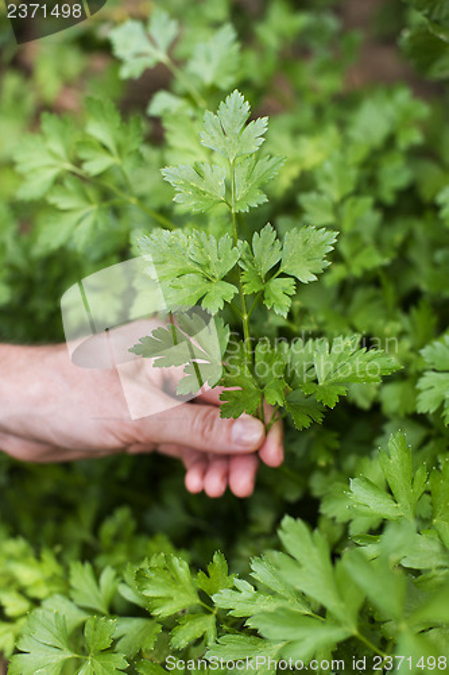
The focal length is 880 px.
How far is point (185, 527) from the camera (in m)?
0.611
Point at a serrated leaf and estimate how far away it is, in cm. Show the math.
Position in the image: (312, 567)
Edges: (285, 517), (344, 625)
Span in pixels = √((344 − 285)² + (625 − 517)²) = 123 px
Real span ≈ 5.3 cm
Distance = focal length × real span / span in pixels = 880 × 5.3 / 123 = 37.9 cm
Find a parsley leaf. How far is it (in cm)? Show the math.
Position in the image: (192, 267)
Edges: (139, 240), (236, 290)
Span in pixels = √((236 − 139)² + (290 − 240)²) = 109 px
Real span ≈ 5.3 cm
Distance = focal length × real span / span in pixels = 880 × 5.3 / 109 = 42.8 cm
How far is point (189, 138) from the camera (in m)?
0.544
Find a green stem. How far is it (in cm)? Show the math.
Position in the image: (240, 284)
Edges: (229, 159), (248, 367)
Span in pixels = √((248 − 229)² + (367 − 159)²) = 209 px
Real span ≈ 10.6 cm
Distance = focal length × real span / span in pixels = 880 × 10.6 / 209 = 44.6 cm
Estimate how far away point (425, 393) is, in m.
0.481
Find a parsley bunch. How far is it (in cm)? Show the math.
Position in the image: (244, 288)
Edges: (206, 112), (298, 428)
Span in pixels = √((298 − 206)² + (428 − 112)²) = 329 px
Real span ≈ 16.2 cm
Distance = focal length × real span / span in pixels = 880 × 16.2 / 329 = 43.3 cm
